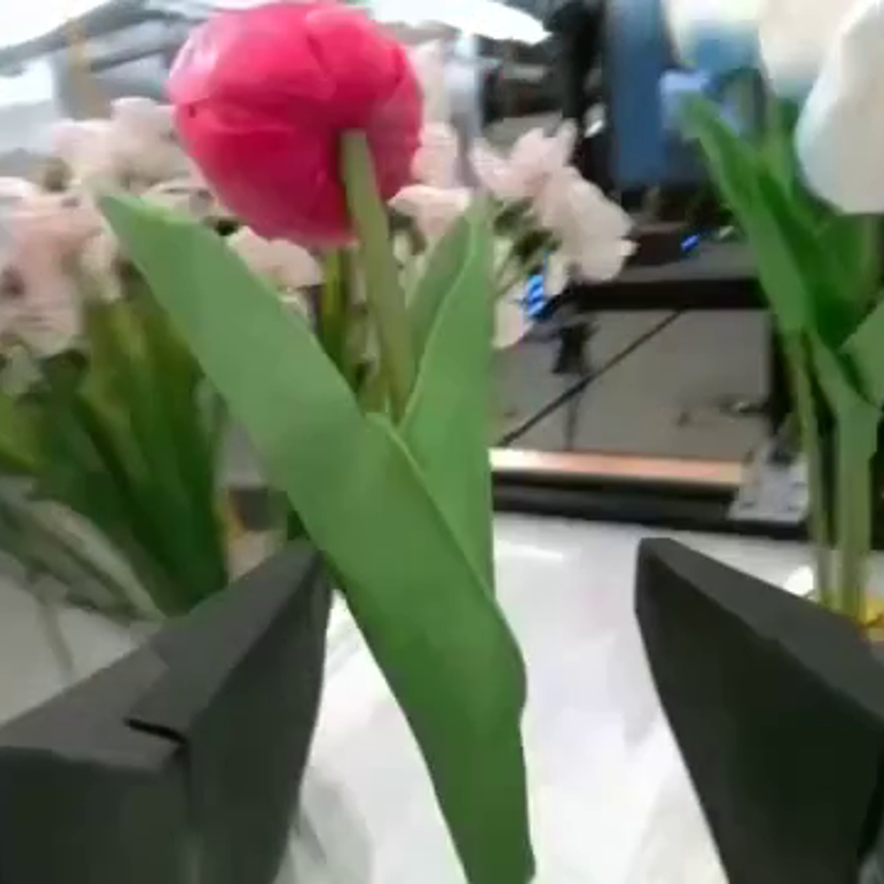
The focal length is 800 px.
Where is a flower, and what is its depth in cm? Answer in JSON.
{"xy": [293, 74], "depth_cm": 10.8}
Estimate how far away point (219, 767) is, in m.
0.065
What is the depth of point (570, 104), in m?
1.208
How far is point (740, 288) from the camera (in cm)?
118.6
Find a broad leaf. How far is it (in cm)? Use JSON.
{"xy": [445, 426], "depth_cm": 10.5}
